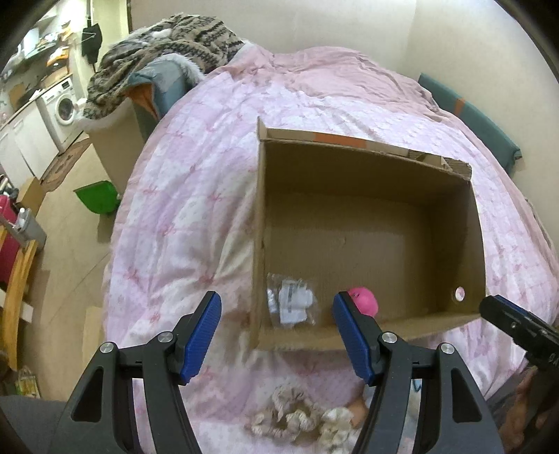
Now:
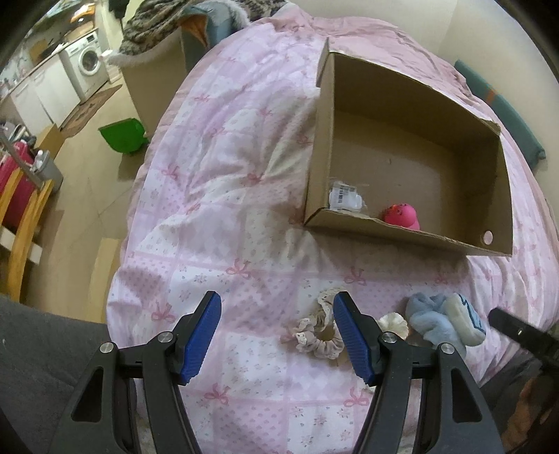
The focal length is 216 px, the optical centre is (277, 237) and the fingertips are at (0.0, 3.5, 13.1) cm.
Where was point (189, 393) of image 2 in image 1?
out of view
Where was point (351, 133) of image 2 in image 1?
[299, 217]
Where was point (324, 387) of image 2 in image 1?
out of view
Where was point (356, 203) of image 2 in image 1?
[306, 300]
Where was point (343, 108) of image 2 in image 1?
[288, 188]
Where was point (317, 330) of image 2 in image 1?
[273, 421]
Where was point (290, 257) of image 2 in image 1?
[244, 361]
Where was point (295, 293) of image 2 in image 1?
[252, 391]
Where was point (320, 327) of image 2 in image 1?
[276, 419]
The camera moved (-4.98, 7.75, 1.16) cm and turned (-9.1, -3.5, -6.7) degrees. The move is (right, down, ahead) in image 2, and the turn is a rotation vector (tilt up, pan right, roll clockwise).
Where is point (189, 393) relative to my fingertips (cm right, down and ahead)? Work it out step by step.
Same point in image 1: out of view, so can't triangulate
Estimated depth ≈ 14.7 cm
Right of the camera ≈ -8.0 cm
Down from the camera ≈ 14.2 cm
Offset = (right, down, depth) - fingertips = (-8.0, 14.2, 14.7) - (0.0, 3.5, 13.1) = (-8.0, 10.7, 1.6) cm
Between the fingers? no
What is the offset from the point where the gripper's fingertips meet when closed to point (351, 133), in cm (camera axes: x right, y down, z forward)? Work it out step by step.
Same point in image 1: (299, 217)
Lens distortion: too large to triangulate
Estimated depth ≈ 26.1 cm
Right of the camera ≈ 10.3 cm
Down from the camera ≈ -14.4 cm
Offset = (right, down, depth) - fingertips = (10.3, -14.4, 26.1) - (0.0, 3.5, 13.1) = (10.3, -17.9, 13.0) cm
Between the fingers? no
